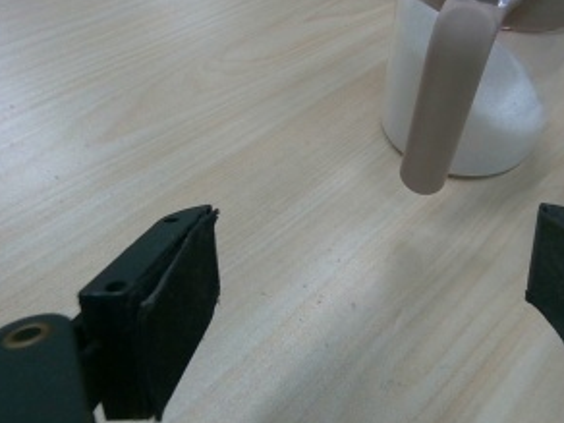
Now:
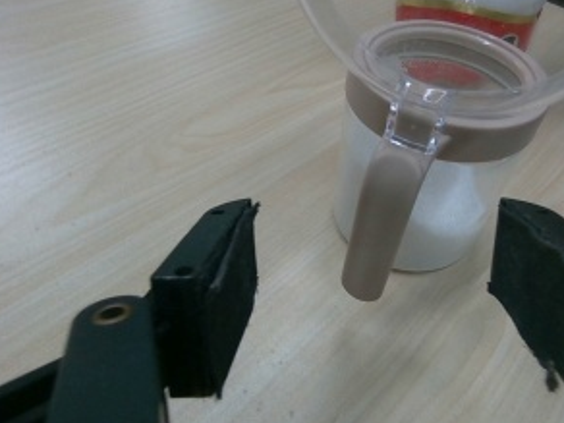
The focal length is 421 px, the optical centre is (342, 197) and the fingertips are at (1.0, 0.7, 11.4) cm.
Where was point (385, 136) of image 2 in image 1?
out of view
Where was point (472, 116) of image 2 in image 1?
out of view
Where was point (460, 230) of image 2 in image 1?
[522, 126]
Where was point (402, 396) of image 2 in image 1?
[468, 290]
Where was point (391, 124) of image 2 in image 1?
out of view
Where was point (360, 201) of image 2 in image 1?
[422, 81]
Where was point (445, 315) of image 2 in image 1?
[506, 218]
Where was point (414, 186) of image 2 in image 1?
[486, 44]
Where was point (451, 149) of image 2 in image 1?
[522, 10]
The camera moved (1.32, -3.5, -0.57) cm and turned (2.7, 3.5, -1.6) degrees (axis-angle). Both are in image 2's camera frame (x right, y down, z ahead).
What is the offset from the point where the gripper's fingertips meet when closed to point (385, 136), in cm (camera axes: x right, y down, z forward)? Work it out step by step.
In image 1: out of view, so can't triangulate
Depth ~ 13.6 cm
Right of the camera = (x - centre x) * depth / focal length = (385 - 342) * 13.6 / 421 = 1.4 cm
Down from the camera = (y - centre y) * depth / focal length = (136 - 197) * 13.6 / 421 = -2.0 cm
Offset = (right, down, depth) - fingertips = (1.4, -2.0, 13.6) - (1.0, 0.7, 11.4) = (0.4, -2.7, 2.2) cm
Between the fingers? no
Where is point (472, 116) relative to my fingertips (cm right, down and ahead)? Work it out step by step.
In image 1: out of view, so can't triangulate
Depth ~ 14.1 cm
Right of the camera = (x - centre x) * depth / focal length = (472 - 342) * 14.1 / 421 = 4.4 cm
Down from the camera = (y - centre y) * depth / focal length = (116 - 197) * 14.1 / 421 = -2.7 cm
Offset = (right, down, depth) - fingertips = (4.4, -2.7, 14.1) - (1.0, 0.7, 11.4) = (3.4, -3.4, 2.7) cm
Between the fingers? no
